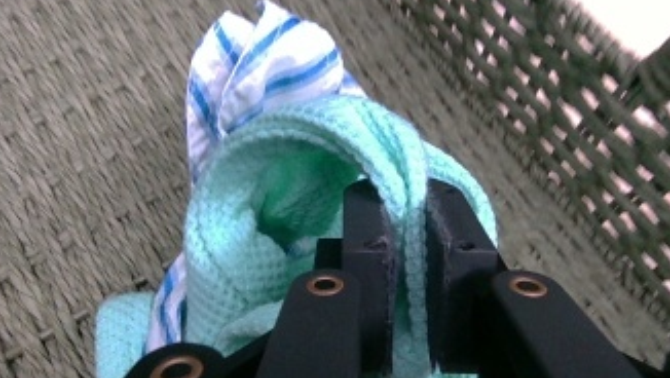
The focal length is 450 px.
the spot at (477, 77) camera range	179 mm.
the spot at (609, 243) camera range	167 mm.
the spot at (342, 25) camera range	200 mm.
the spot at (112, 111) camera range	179 mm.
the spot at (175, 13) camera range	197 mm.
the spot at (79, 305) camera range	155 mm.
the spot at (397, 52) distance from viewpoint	197 mm.
